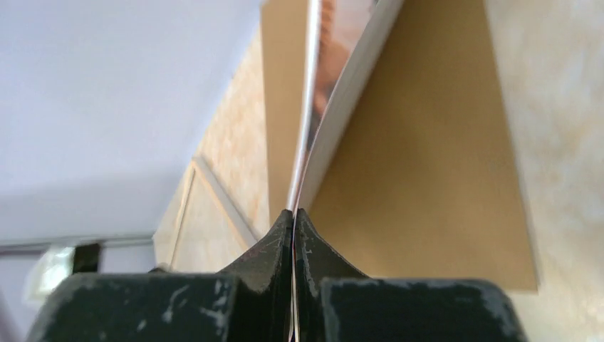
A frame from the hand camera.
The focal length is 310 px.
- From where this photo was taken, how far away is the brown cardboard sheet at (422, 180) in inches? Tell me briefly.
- Its depth is about 10.2 inches.
